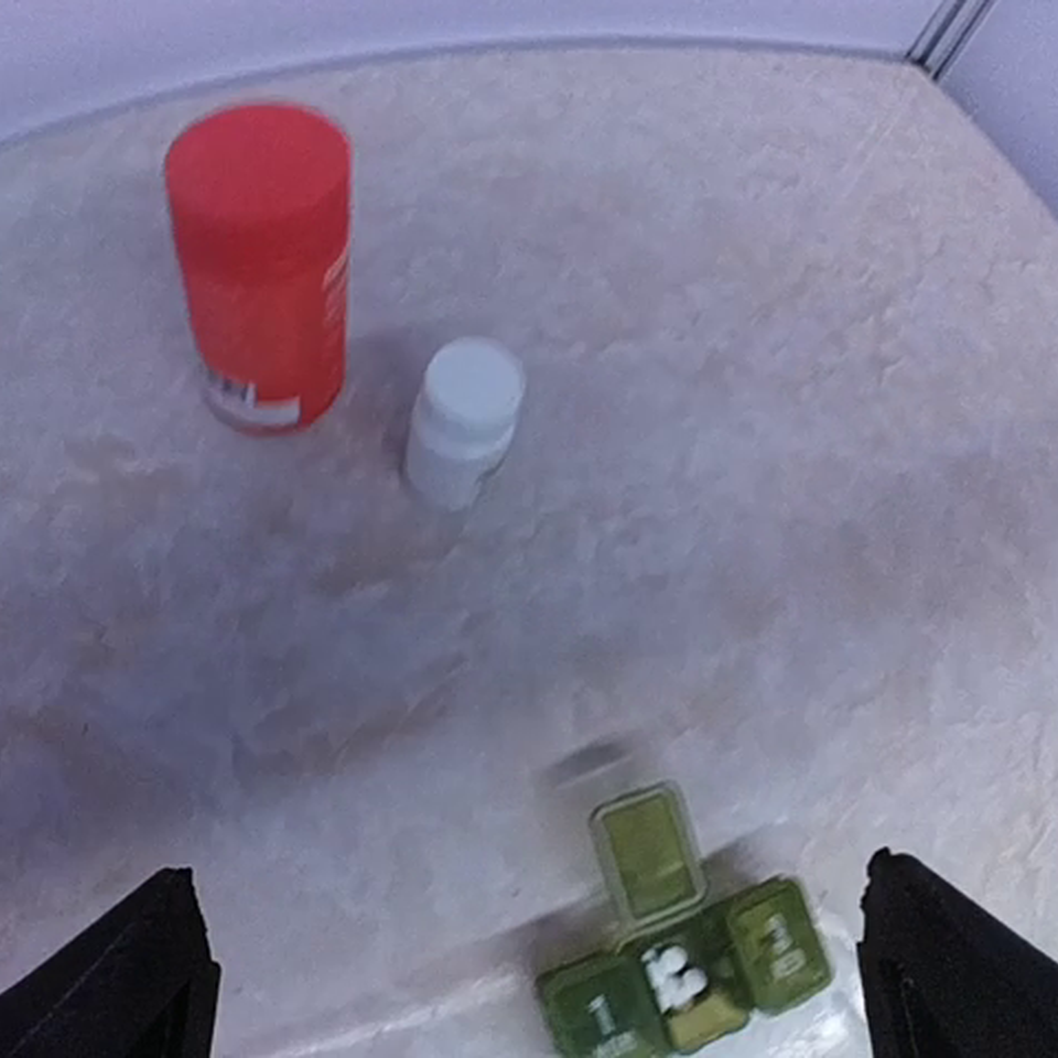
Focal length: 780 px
Would the red-orange bottle located at <254, 175> have to shift right in the image to move horizontally toward the small white bottle located at <470, 395>? -> yes
Moving leftward in the image from the red-orange bottle located at <254, 175>, is the gripper heading away from or toward the small white bottle located at <470, 395>? -> away from
